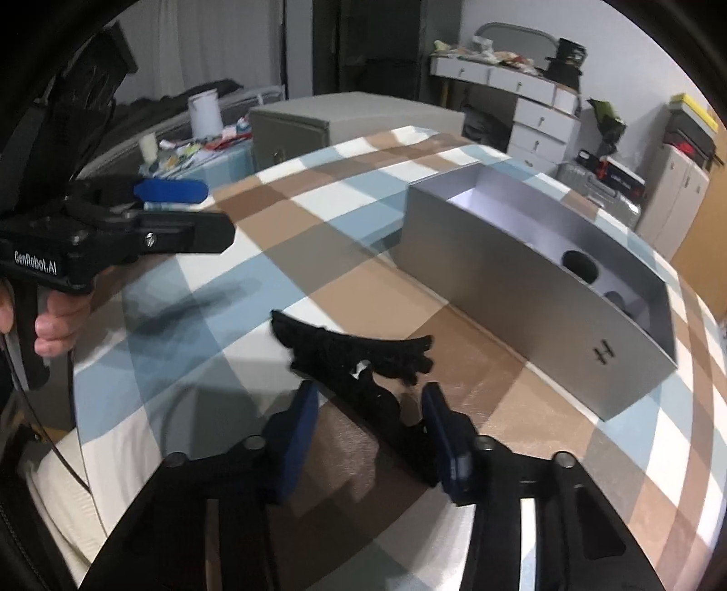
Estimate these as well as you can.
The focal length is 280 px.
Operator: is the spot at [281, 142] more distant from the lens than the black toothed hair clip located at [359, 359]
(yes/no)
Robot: Yes.
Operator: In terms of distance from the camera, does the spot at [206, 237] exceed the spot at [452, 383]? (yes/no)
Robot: No.
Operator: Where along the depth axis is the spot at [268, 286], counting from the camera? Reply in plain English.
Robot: The spot at [268, 286] sits about 0.179 metres away.
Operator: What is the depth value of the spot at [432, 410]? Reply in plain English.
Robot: That's 0.098 metres.
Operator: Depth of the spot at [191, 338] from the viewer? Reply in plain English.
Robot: The camera is 0.149 metres from the spot at [191, 338].
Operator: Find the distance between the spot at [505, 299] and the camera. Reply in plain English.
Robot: That's 0.141 metres.
